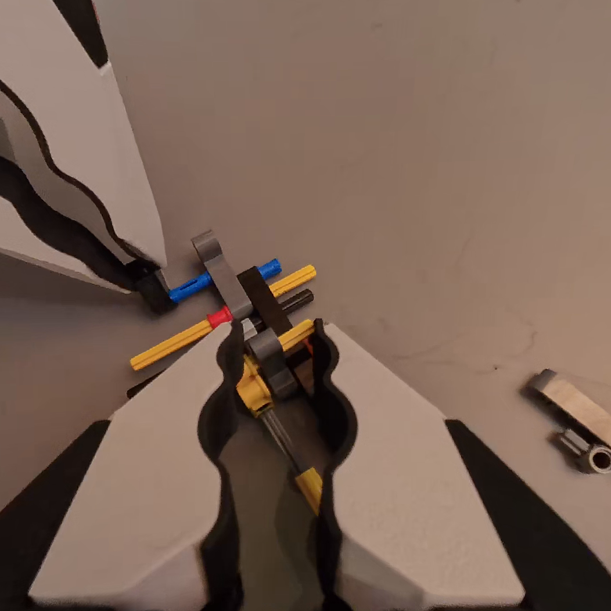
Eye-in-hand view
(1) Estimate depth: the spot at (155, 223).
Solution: I'd say 0.146 m.
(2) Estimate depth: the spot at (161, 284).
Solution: I'd say 0.162 m.
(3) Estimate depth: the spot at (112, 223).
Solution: I'd say 0.133 m.
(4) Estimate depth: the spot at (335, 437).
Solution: I'd say 0.106 m.
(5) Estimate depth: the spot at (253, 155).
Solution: I'd say 0.193 m.
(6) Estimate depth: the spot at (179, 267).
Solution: I'd say 0.179 m.
